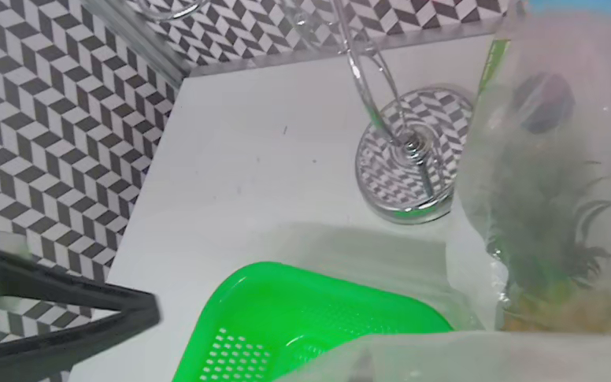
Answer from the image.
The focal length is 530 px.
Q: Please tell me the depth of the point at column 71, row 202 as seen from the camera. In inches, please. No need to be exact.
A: 30 in
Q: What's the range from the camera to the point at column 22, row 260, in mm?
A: 242 mm
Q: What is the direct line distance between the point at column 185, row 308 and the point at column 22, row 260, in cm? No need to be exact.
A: 39 cm
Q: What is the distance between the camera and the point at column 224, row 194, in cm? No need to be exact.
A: 68 cm
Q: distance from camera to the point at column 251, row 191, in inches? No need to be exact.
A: 26 in
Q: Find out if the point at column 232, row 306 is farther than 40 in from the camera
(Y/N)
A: N
